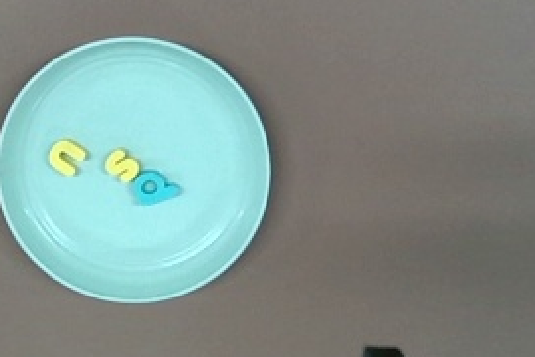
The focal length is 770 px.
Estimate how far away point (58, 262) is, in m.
0.58
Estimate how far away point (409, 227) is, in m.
0.58
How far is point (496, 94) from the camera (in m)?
0.57
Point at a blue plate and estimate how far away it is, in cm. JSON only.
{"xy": [145, 238], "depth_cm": 58.3}
